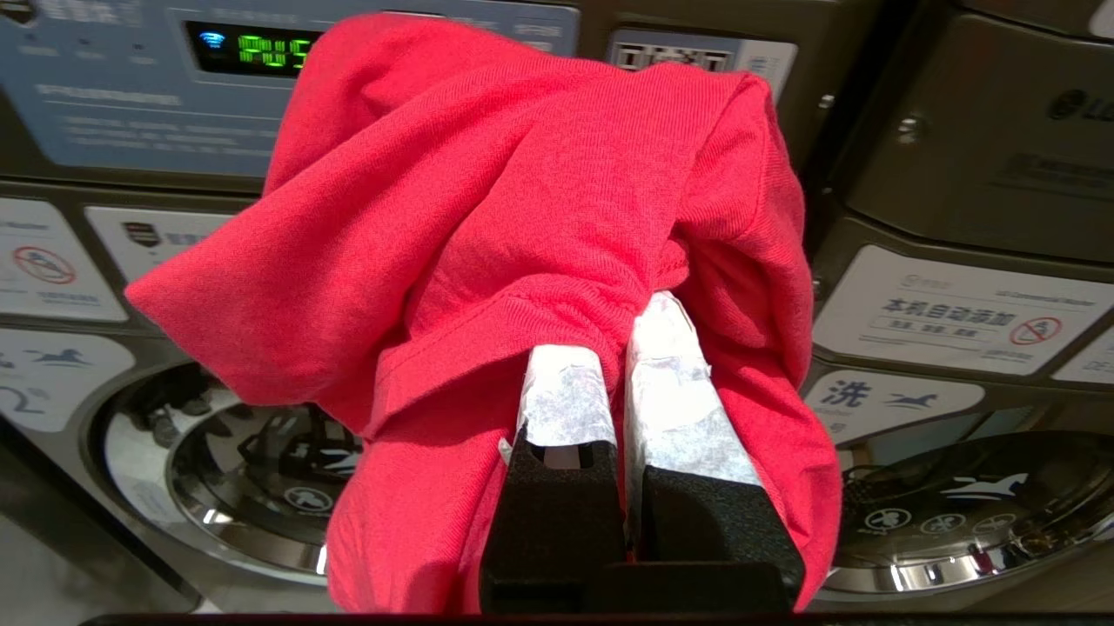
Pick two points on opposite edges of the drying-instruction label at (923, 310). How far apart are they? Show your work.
Actual size: about 19.1 cm
Opposite edges: (831, 295), (1077, 335)
Size in pixels = sqrt((1077 - 831)^2 + (335 - 295)^2) = 249 px
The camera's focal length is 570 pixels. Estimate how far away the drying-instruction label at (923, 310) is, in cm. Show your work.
Depth = focal length * actual size / size in pixels = 570 * 19.1 / 249 = 43.7 cm
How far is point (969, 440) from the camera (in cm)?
56.5
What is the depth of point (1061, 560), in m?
0.792
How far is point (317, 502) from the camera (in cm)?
66.0
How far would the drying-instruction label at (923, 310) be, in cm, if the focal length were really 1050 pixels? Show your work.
Depth = focal length * actual size / size in pixels = 1050 * 19.1 / 249 = 80.5 cm
